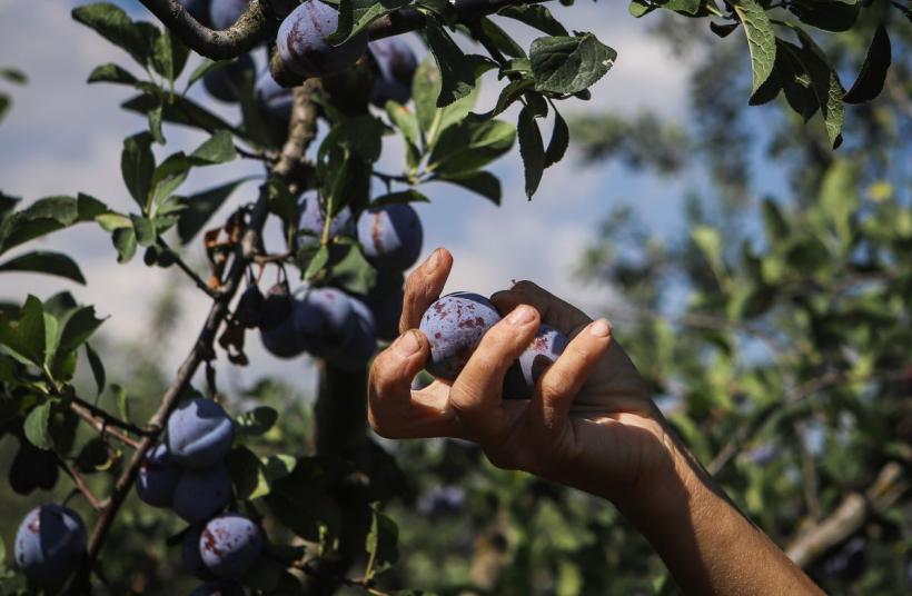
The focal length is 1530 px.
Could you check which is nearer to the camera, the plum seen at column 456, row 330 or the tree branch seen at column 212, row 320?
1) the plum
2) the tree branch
1) the plum

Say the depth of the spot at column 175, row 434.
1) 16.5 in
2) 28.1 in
2) 28.1 in

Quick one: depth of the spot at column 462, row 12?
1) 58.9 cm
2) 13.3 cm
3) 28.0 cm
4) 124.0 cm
1) 58.9 cm

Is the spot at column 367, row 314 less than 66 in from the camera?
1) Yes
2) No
1) Yes

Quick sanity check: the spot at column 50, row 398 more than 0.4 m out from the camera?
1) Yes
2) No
1) Yes

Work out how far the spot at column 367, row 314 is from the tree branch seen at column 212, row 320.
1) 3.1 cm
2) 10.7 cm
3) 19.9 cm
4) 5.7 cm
2) 10.7 cm

